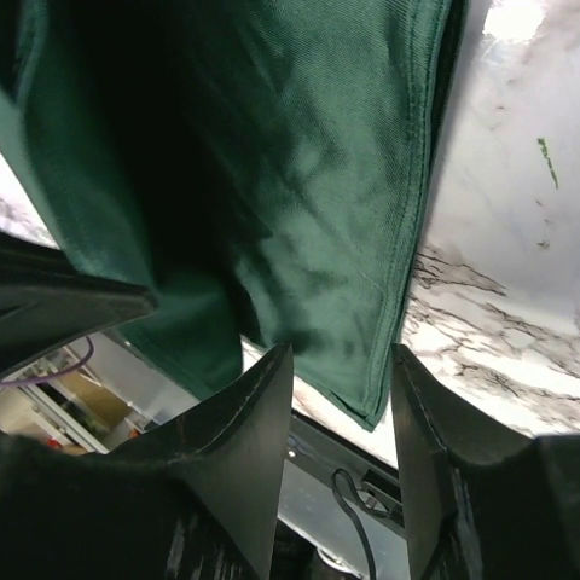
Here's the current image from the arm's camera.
* **measured fingertip distance to the cloth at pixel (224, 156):** 4 inches.
